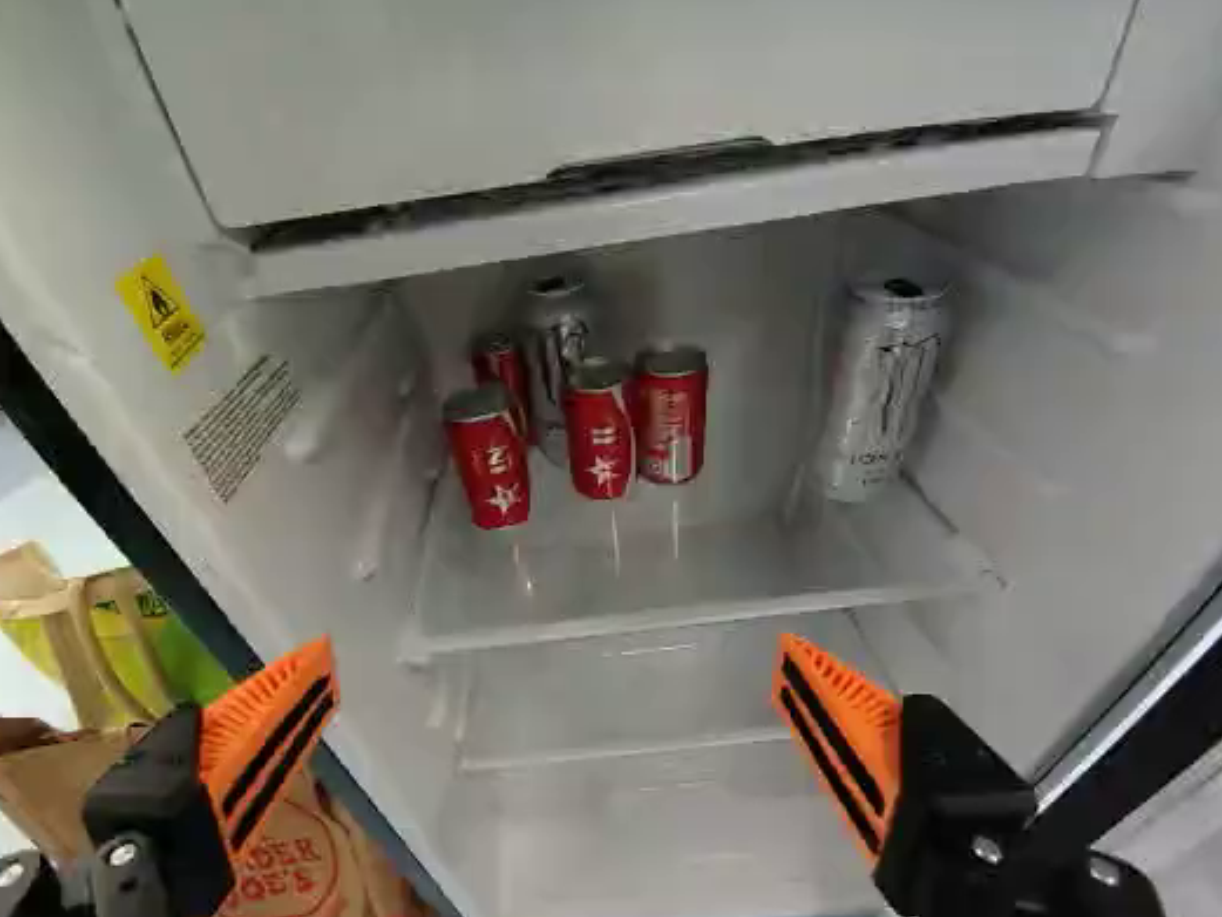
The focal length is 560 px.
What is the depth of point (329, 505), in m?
0.30
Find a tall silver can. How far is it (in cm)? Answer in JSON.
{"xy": [559, 308], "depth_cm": 42.0}
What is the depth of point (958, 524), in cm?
39.0
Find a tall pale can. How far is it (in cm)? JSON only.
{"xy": [883, 388], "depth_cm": 36.6}
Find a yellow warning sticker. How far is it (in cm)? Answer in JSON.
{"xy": [158, 308], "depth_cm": 18.6}
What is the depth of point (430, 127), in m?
0.19
